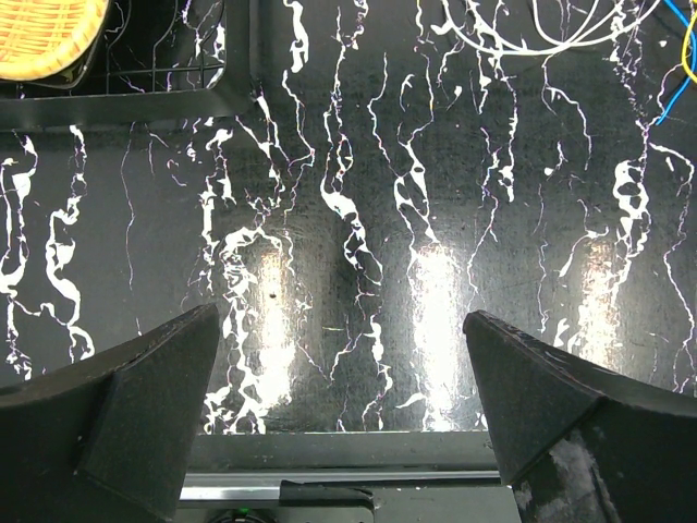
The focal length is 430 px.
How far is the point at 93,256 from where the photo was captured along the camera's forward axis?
0.32m

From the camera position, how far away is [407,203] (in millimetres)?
318

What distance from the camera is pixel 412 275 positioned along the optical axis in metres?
0.32

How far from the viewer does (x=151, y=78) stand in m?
0.32

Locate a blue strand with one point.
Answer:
(675, 98)

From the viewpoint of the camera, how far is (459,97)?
1.034 feet

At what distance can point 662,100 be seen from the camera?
1.025 ft

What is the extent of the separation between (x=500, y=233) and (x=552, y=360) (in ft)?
0.76

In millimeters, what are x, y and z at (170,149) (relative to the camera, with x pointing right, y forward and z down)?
(-136, 320, -88)

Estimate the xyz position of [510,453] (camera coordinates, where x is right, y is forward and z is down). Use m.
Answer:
(0.043, 0.113, 0.051)

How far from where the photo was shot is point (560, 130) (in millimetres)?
315

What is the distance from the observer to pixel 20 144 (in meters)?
0.32

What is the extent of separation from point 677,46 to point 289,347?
0.37m

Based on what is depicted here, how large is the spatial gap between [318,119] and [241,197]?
0.08 metres

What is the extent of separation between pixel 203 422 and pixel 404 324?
0.566 feet
